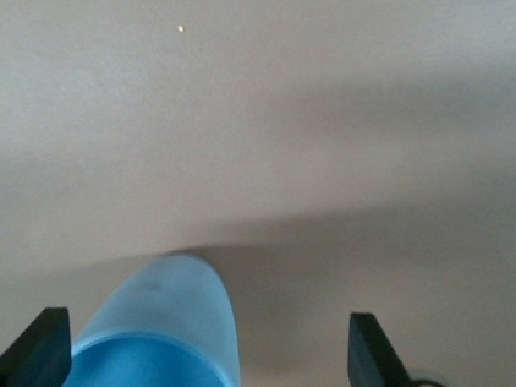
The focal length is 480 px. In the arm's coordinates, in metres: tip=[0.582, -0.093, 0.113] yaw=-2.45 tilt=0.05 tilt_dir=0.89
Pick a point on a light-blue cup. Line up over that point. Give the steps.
Light-blue cup: at (169, 363)
Where the gripper would land: (231, 245)
Offset right in the picture ≈ -0.033 m
Offset up in the picture ≈ -0.059 m
Picture right, in the arm's axes = (cos(yaw), sin(yaw)) = (cos(-2.45), sin(-2.45)) = (-0.770, -0.638)
Picture up, in the arm's axes = (-sin(yaw), cos(yaw)) = (0.638, -0.770)
Move = offset right × picture right + offset up × picture up = -0.033 × (-0.770, -0.638) + (-0.059) × (0.638, -0.770) = (-0.012, 0.066) m
Goal = tip + move = (0.582, -0.093) + (-0.012, 0.066) = (0.570, -0.027) m
Distance to move = √((-0.012)² + 0.066²) = 0.067 m
Lined up already (within 0.02 m)? 0.067 ≥ 0.02, so no
